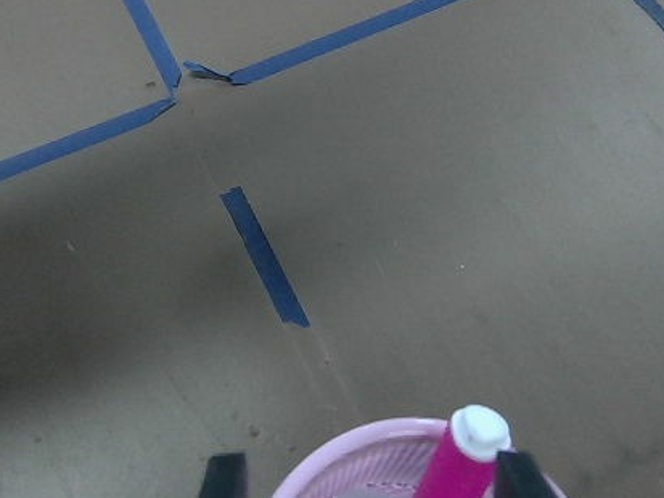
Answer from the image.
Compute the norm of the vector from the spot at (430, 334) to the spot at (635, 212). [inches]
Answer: Close to 4.4in.
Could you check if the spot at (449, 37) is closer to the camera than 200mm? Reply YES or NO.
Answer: NO
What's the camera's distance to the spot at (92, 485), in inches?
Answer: Maybe 11.3in.
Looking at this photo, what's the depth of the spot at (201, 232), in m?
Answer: 0.331m.
